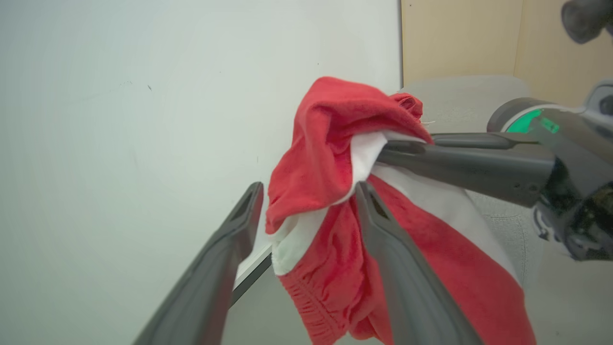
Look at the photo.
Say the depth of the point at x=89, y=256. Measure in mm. 389 mm
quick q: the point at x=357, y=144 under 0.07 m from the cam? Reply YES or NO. NO
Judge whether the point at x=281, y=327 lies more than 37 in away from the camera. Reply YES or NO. NO
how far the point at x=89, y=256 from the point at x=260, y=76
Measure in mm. 540 mm
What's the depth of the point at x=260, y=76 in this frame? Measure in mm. 627 mm
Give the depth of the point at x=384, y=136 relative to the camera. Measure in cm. 13.5 cm
